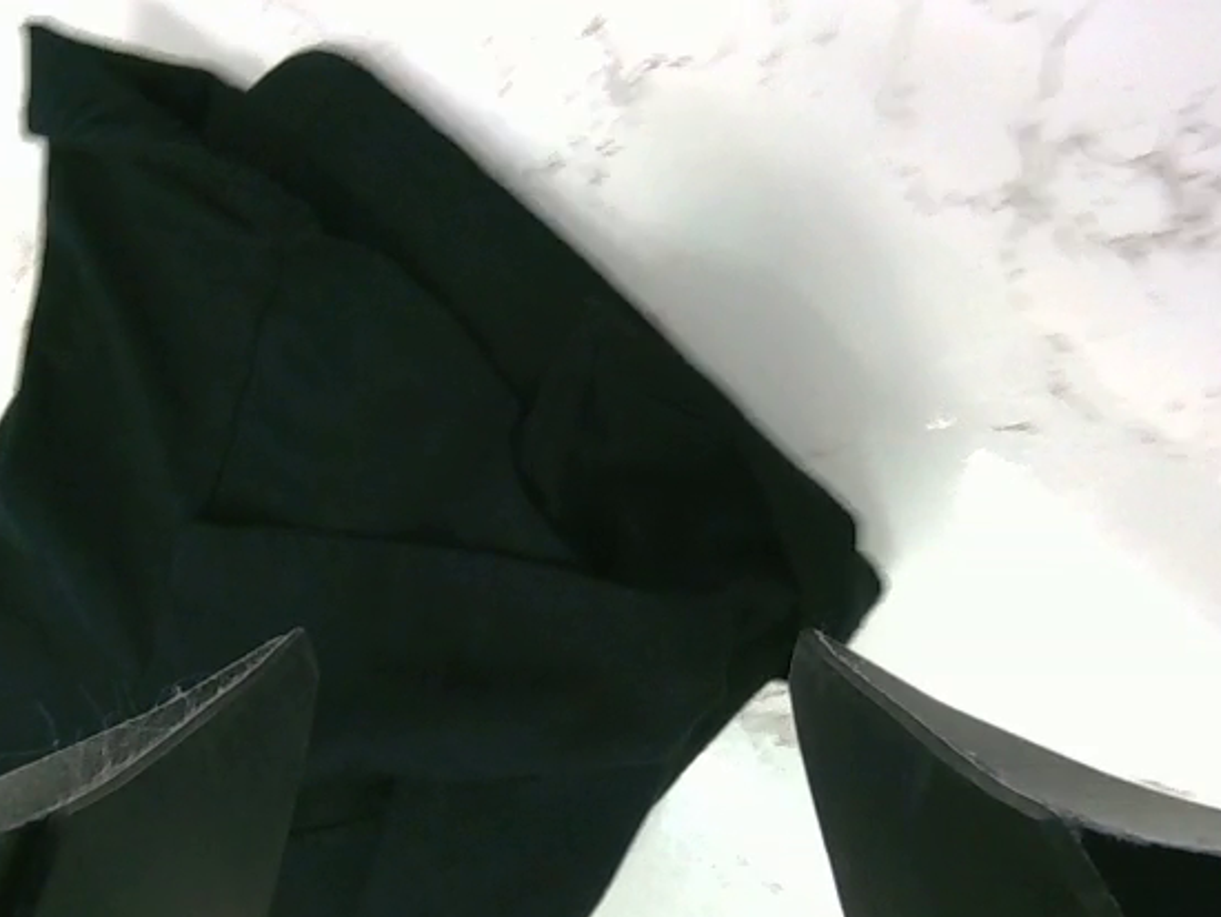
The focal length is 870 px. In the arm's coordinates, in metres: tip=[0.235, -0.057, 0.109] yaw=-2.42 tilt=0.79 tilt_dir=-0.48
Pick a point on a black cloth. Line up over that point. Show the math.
Black cloth: at (331, 398)
Going straight down, the gripper lands at: (667, 570)
Gap right in the picture ≈ -0.101 m
Gap up in the picture ≈ 0.045 m
Picture right, in the arm's axes = (cos(yaw), sin(yaw)) = (cos(-2.42), sin(-2.42)) = (-0.751, -0.661)
Picture up, in the arm's axes = (-sin(yaw), cos(yaw)) = (0.661, -0.751)
Move = gap right * picture right + gap up * picture up = -0.101 * (-0.751, -0.661) + 0.045 * (0.661, -0.751) = (0.106, 0.033) m
Goal = tip + move = (0.235, -0.057) + (0.106, 0.033) = (0.341, -0.024) m
Distance to move = sqrt(0.106^2 + 0.033^2) = 0.111 m
Lined up already (within 0.02 m)? 0.111 >= 0.02, so no
